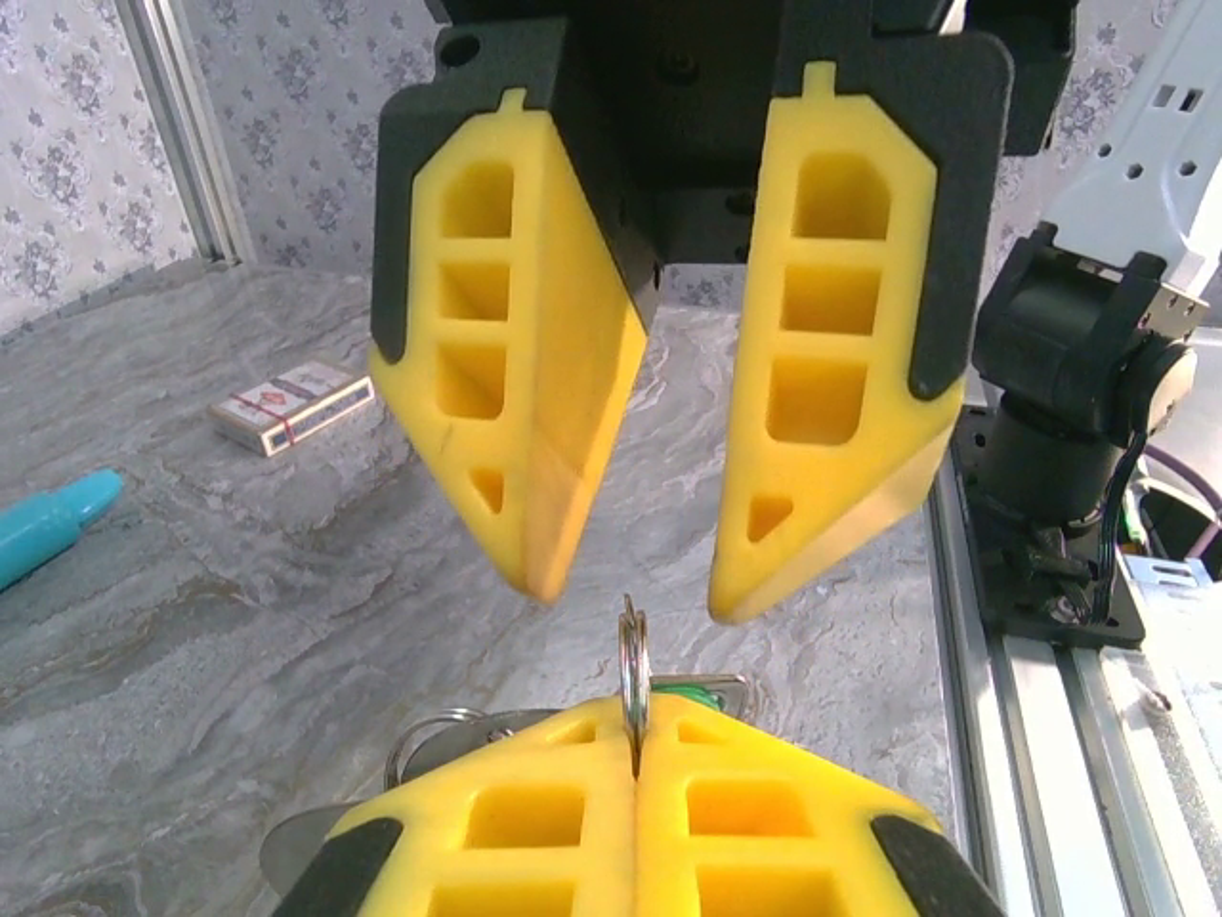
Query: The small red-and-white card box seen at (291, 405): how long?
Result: close to 3.4 inches
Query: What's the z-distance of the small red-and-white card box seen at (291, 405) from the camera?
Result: The depth is 19.1 inches.
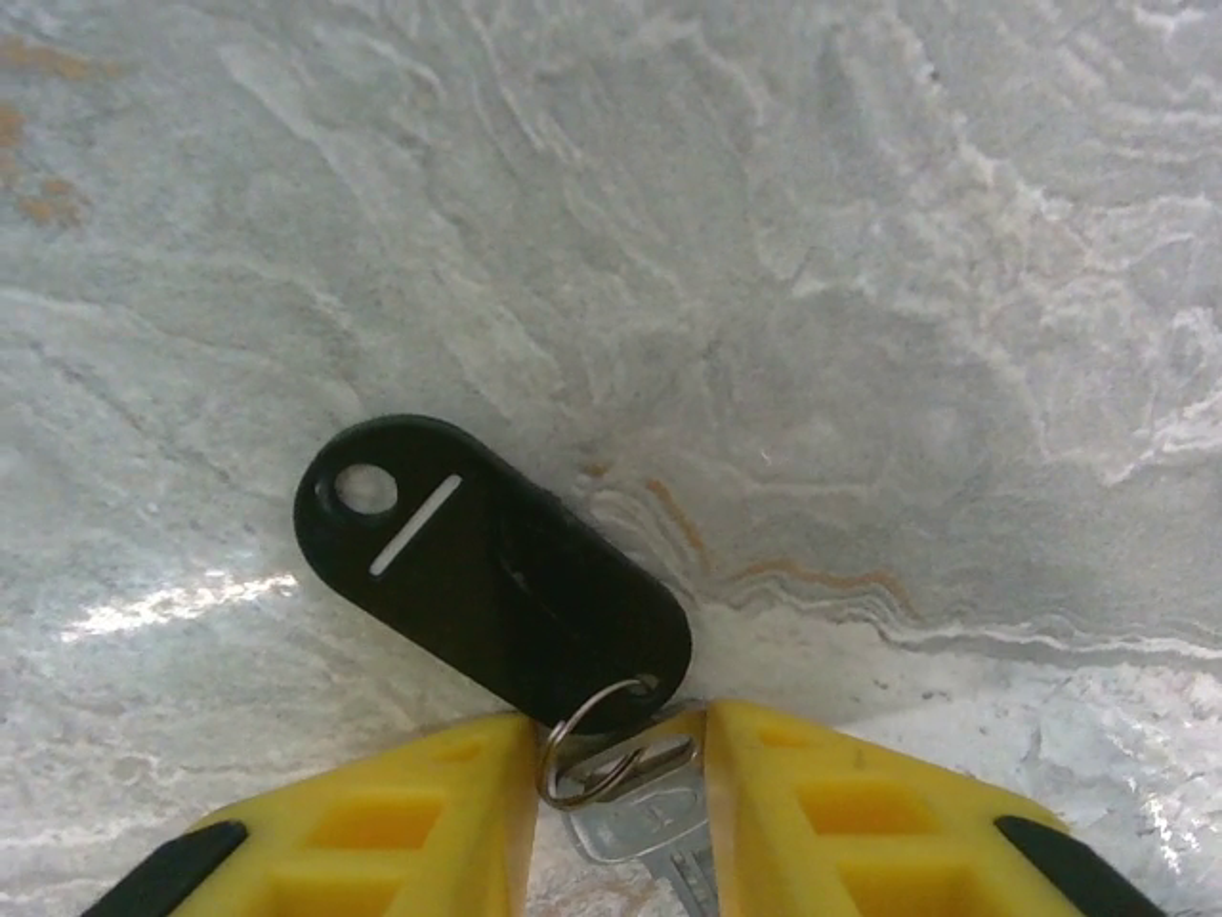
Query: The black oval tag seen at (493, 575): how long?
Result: close to 1.9 inches
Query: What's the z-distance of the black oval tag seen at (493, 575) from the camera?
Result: The depth is 3.2 inches.
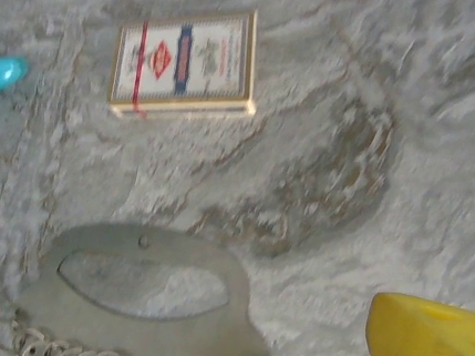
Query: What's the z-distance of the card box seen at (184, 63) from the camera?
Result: The depth is 10.2 inches.
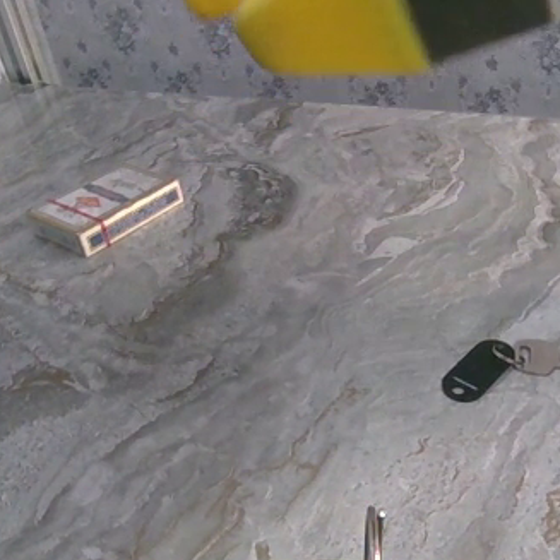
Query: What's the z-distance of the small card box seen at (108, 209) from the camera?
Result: The depth is 17.8 inches.
